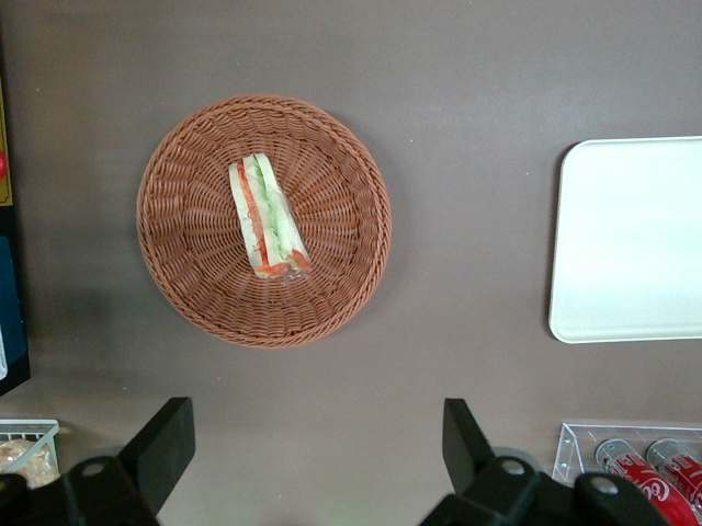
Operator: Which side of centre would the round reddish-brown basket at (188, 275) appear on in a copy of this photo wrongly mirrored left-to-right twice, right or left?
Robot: Left
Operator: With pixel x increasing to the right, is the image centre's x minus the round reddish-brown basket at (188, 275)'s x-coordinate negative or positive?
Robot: Positive
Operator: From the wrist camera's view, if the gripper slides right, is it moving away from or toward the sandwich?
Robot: Away from
